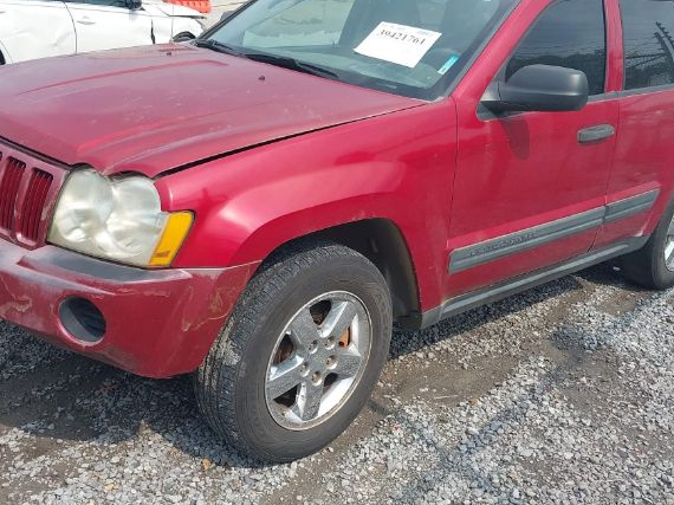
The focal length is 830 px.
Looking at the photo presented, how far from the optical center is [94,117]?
9.26ft

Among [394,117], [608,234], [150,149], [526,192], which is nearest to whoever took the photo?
[150,149]

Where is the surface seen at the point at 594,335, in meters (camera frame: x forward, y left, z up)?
(4.50, -1.37, -0.44)

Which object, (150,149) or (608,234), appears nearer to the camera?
(150,149)

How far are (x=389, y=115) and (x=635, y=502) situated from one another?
1668mm

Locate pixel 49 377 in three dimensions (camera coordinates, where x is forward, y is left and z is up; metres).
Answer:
(3.47, 1.19, -0.52)

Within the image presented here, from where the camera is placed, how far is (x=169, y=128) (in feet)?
8.93

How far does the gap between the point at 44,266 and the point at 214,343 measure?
0.60m

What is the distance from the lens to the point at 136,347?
259 centimetres

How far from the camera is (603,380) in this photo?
13.2ft

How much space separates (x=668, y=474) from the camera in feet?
10.8

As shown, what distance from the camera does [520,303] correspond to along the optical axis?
4817 mm

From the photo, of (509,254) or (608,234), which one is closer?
(509,254)

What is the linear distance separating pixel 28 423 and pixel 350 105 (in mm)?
1696

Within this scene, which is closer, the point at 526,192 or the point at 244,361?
the point at 244,361

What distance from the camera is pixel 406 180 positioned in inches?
120

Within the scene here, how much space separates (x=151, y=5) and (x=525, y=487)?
830 cm

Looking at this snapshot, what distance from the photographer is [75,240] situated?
2.62 metres

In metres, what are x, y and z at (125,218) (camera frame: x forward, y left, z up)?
(2.57, 0.65, 0.11)

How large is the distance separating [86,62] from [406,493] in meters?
2.22

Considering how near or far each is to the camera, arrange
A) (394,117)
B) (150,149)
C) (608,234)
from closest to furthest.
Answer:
(150,149)
(394,117)
(608,234)

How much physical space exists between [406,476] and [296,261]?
92cm

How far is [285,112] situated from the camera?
114 inches
